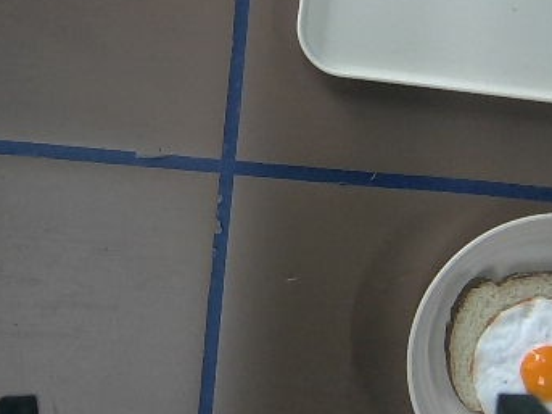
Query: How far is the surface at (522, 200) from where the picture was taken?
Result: 0.531 m
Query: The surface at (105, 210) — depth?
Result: 0.513 m
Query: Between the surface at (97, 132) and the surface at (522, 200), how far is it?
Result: 0.296 m
